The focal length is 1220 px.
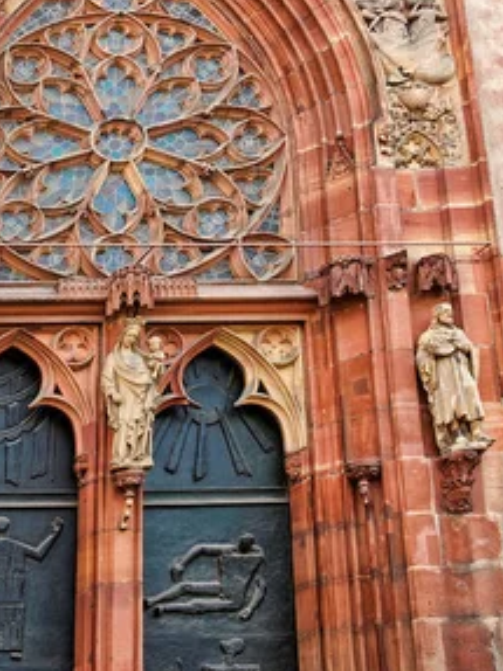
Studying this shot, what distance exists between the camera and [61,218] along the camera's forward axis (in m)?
9.73

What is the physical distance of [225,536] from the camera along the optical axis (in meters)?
8.98

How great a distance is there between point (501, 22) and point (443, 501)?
403cm

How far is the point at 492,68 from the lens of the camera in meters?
9.74

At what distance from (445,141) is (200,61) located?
7.57ft

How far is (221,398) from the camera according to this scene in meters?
9.40

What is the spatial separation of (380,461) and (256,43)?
157 inches

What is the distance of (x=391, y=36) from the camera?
990 centimetres

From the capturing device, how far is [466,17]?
9895 millimetres

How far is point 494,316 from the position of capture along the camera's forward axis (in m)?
9.03

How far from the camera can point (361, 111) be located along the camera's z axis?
972 cm

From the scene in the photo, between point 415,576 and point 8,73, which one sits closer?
point 415,576

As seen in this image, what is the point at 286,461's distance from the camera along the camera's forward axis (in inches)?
359

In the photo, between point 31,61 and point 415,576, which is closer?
point 415,576

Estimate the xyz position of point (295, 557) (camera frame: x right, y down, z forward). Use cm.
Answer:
(31, 159, 890)

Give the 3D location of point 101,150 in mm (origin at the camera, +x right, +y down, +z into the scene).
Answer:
(-1242, -1536, 9985)

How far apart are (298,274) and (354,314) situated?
698 mm

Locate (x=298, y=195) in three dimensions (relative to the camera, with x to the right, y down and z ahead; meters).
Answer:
(0.38, -1.15, 9.95)

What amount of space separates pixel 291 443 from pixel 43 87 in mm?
3680

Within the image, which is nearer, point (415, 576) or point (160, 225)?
point (415, 576)

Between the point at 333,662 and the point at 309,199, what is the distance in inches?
142
